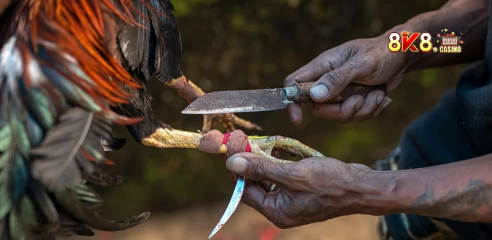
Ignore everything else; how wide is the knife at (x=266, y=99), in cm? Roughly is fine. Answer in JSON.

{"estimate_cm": 2}

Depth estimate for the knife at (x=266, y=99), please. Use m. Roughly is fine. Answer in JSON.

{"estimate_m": 0.74}

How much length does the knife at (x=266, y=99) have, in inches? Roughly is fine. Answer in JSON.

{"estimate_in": 8}

